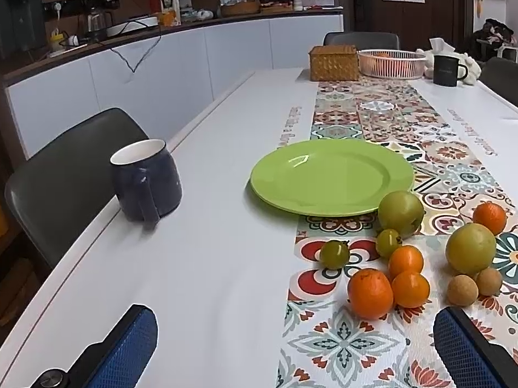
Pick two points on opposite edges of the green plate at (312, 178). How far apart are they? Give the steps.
Physical size: about 21.3 cm
Edges: (250, 177), (413, 177)
Size in pixels = 413 - 250 = 163 px
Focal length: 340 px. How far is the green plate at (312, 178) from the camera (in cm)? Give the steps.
Distance from the camera = focal length * physical size / size in pixels = 340 * 21.3 / 163 = 44.4 cm
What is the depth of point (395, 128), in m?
0.626
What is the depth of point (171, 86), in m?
1.533
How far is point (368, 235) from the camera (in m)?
0.357
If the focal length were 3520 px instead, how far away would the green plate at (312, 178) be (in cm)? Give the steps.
Distance from the camera = focal length * physical size / size in pixels = 3520 * 21.3 / 163 = 460.0 cm
